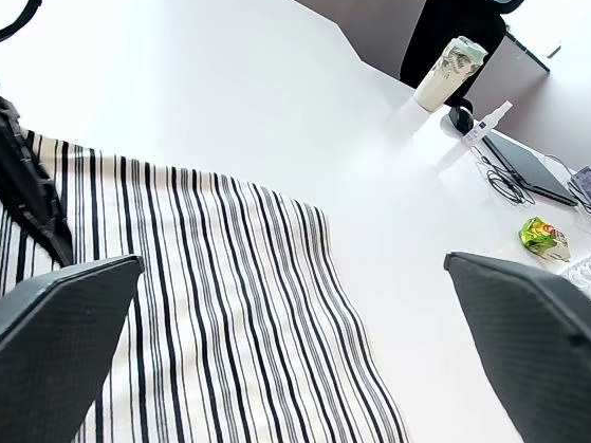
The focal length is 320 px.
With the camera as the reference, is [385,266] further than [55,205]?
Yes

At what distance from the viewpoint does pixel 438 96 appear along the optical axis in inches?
31.98

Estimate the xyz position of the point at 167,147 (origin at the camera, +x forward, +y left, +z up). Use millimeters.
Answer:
(303, 118, 68)

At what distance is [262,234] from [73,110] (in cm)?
18.9

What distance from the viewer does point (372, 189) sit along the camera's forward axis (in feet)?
1.458

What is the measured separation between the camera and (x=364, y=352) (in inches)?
10.28

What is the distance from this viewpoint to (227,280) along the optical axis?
242 mm

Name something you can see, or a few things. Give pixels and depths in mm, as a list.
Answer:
- green packet (540, 236): 572 mm
- cup (448, 63): 772 mm

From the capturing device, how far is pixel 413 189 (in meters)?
0.511

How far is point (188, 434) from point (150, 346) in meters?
0.054

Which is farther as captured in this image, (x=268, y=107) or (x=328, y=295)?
(x=268, y=107)

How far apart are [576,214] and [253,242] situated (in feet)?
3.478

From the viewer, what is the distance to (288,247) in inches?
11.51

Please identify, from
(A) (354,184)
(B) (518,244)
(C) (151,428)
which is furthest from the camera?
(B) (518,244)

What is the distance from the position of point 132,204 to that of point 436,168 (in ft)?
1.784

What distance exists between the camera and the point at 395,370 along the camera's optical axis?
267 millimetres

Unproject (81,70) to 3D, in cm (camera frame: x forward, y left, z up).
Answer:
(31.3, 20.1, 14.2)

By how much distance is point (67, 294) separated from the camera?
0.067 metres
